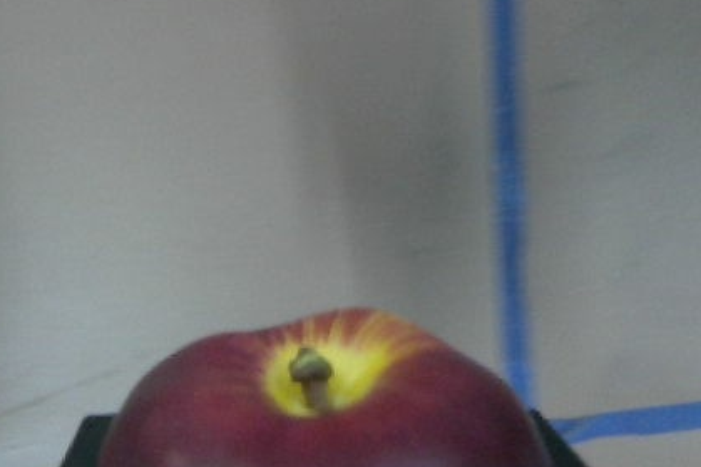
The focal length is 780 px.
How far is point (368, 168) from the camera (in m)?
0.26
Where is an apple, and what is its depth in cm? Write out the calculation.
Location: (338, 437)
Opposite edges: (107, 436), (536, 436)
Span in the image = 536 − 107 = 429 px
Actual span ≈ 7.4 cm
Depth = focal length × actual span ÷ span in the image = 780 × 7.4 ÷ 429 = 13.5 cm
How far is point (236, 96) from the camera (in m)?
0.26
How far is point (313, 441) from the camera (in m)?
0.13
